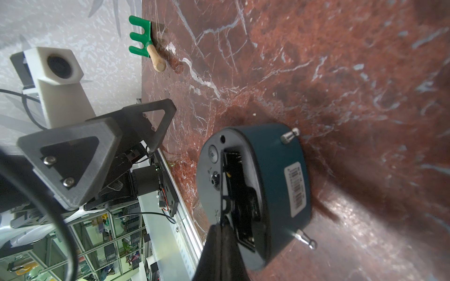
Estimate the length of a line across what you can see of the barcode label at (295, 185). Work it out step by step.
Actual size ≈ 2.9 cm
Edges: (292, 164), (299, 211)
Size in the image = √((299 − 292)² + (211 − 164)²) = 48 px
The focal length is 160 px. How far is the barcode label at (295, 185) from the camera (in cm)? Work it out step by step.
Distance from the camera = focal length × actual size ÷ size in the image = 160 × 2.9 ÷ 48 = 9.7 cm
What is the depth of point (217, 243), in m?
0.075
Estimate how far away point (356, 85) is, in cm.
8.8
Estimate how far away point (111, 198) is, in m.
0.315
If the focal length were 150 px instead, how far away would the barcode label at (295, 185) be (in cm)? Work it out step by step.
Distance from the camera = focal length × actual size ÷ size in the image = 150 × 2.9 ÷ 48 = 9.1 cm
